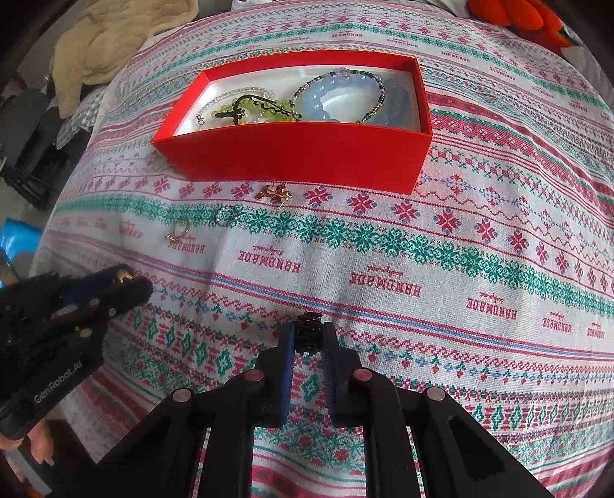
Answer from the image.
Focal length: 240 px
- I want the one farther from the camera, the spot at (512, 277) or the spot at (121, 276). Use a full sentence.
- Ranking the spot at (512, 277) and the spot at (121, 276) by depth, the farther comes out as the spot at (121, 276).
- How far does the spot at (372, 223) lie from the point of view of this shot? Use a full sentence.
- From the lens, the spot at (372, 223) is about 5.5 in away.
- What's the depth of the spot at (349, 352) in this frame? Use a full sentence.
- By my estimate, the spot at (349, 352) is 3.5 in from the camera.
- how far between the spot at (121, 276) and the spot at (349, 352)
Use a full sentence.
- The real-world distance between the spot at (121, 276) and the spot at (349, 352) is approximately 6.3 in.
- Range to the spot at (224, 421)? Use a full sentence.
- Seen from the camera, the spot at (224, 421) lies at a depth of 1.9 in.
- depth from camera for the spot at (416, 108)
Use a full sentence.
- By my estimate, the spot at (416, 108) is 4.5 in from the camera.
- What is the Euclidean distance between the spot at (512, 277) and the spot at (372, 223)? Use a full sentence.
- The 3D distance between the spot at (512, 277) and the spot at (372, 223) comes to 4.0 in.
